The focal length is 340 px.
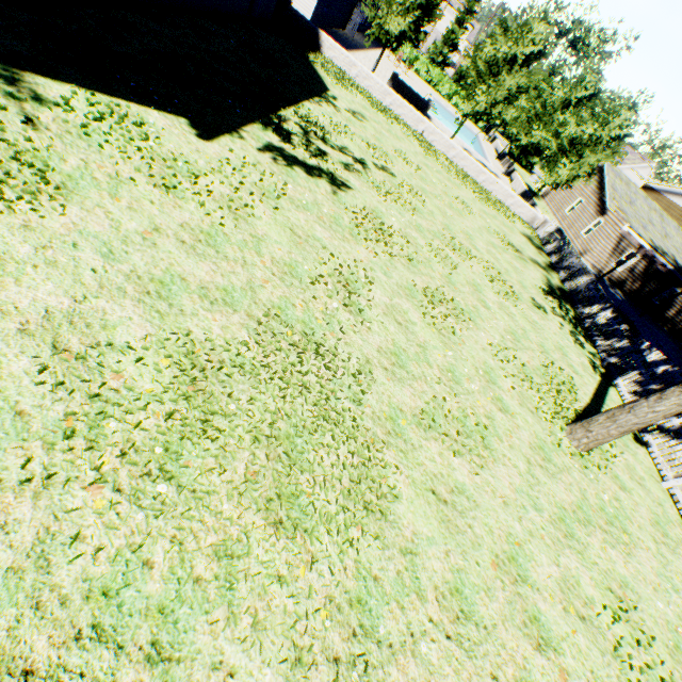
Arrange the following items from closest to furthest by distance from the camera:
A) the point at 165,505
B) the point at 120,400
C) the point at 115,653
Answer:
the point at 115,653, the point at 165,505, the point at 120,400

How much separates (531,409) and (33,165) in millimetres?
10364

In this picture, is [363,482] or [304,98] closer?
[363,482]

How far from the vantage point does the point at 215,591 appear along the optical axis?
10.1ft

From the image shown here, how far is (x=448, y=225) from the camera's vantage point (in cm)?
1340

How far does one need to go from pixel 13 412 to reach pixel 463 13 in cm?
7403

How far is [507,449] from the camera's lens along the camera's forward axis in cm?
680

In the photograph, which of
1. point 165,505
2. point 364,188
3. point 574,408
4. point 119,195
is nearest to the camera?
point 165,505

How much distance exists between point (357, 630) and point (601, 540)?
19.4 ft

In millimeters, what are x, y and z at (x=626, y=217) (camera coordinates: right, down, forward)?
(20951, -9046, 25062)

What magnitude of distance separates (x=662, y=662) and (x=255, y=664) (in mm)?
6942

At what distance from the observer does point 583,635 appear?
5.06 metres

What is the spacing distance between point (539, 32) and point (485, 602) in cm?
2583

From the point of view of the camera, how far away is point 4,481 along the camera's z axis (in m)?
2.80

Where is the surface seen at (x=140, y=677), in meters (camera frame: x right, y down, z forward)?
(-1.52, 2.54, 2.58)

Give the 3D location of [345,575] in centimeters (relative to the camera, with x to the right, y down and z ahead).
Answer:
(5, 260, 378)

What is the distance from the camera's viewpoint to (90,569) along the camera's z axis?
277 cm

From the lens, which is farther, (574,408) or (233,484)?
(574,408)

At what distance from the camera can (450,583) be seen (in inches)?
173

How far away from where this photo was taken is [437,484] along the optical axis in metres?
5.27

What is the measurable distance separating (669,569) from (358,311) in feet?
28.7

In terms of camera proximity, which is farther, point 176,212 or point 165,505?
point 176,212

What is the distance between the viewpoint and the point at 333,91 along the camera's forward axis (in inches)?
635
